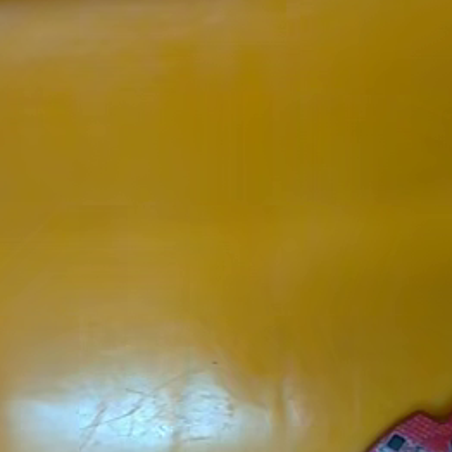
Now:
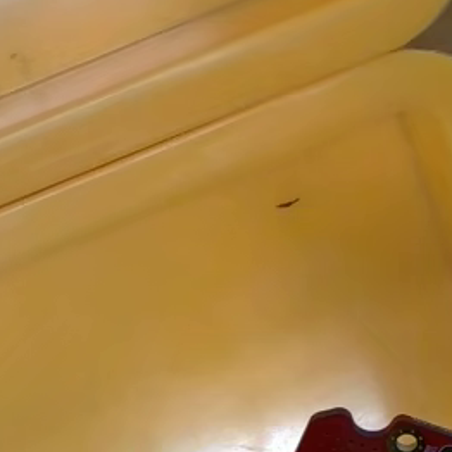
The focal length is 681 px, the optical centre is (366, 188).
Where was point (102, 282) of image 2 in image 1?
[337, 48]
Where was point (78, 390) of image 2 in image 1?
[251, 177]
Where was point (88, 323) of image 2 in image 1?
[299, 95]
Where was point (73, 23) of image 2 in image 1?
out of view
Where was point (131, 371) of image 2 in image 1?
[322, 173]
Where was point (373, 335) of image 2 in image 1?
out of view
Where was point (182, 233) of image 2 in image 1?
[449, 19]
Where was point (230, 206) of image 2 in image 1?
out of view
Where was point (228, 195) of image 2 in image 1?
out of view
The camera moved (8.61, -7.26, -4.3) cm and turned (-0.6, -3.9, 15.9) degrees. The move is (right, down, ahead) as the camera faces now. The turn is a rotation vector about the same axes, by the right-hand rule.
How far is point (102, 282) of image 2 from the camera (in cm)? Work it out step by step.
In image 1: (337, 48)
Lens distortion: small
With the camera's turn undone = (337, 48) rotated by (0.6, 3.9, -15.9) degrees = (345, 48)
Disparity in x = 345 - 102 = 243 px
Pixels from centre = 345 - 366 = -21 px
Depth = (focal length * move right - pixels from centre * move ahead) / disparity = (681 * 8.61 - (-21) * (-4.3)) / 243 = (5863.41 - 90.3) / 243 = 5773.11 / 243 = 23.8 cm
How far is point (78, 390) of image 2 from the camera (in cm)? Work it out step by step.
In image 1: (251, 177)
Lens distortion: small
With the camera's turn undone = (251, 177) rotated by (0.6, 3.9, -15.9) degrees = (298, 195)
Disparity in x = 298 - 78 = 220 px
Pixels from centre = 298 - 366 = -68 px
Depth = (focal length * move right - pixels from centre * move ahead) / disparity = (681 * 8.61 - (-68) * (-4.3)) / 220 = (5863.41 - 292.4) / 220 = 5571.01 / 220 = 25.3 cm
